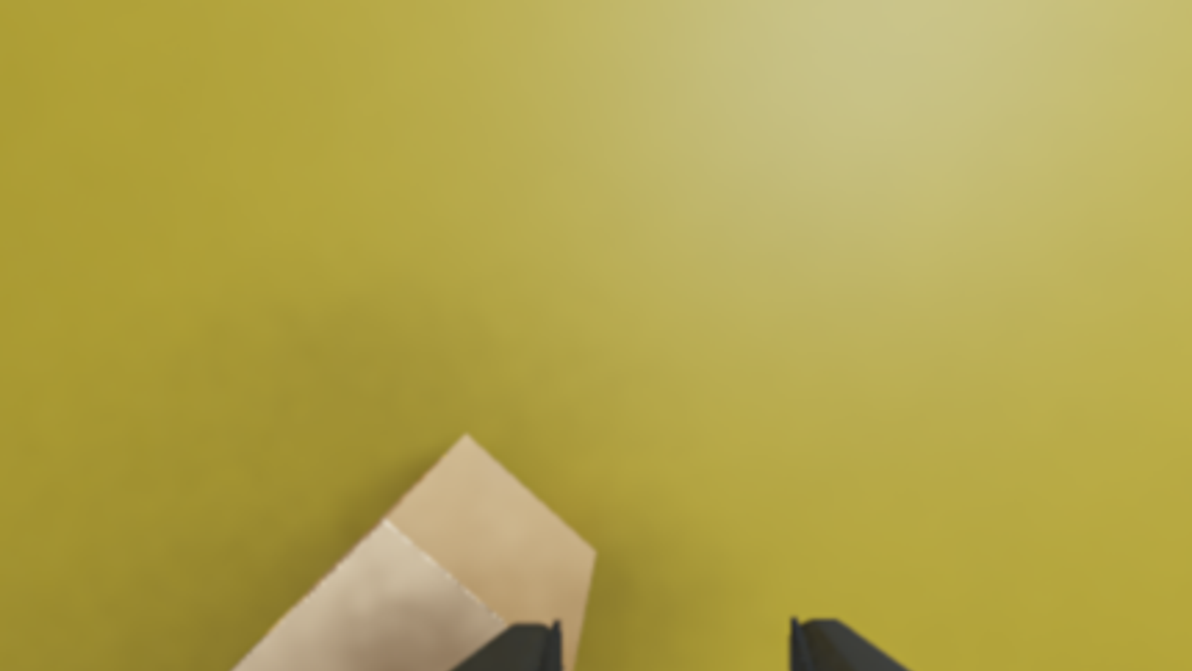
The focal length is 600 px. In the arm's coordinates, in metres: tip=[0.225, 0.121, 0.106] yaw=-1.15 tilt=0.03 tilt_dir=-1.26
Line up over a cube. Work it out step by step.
Cube: pixel (417, 603)
Where the gripper would land: (667, 443)
Gap right in the image ≈ -0.055 m
Gap up in the image ≈ -0.015 m
Image right, in the arm's axes = (cos(yaw), sin(yaw)) = (cos(-1.15), sin(-1.15)) = (0.408, -0.913)
Image up, in the arm's axes = (-sin(yaw), cos(yaw)) = (0.913, 0.408)
Move = gap right × image right + gap up × image up = -0.055 × (0.408, -0.913) + (-0.015) × (0.913, 0.408) = (-0.036, 0.044) m
Target = tip + move = (0.225, 0.121) + (-0.036, 0.044) = (0.189, 0.165) m
Distance to move = √((-0.036)² + 0.044²) = 0.057 m
Lined up to begin with (within 0.02 m)? 0.057 ≥ 0.02, so no
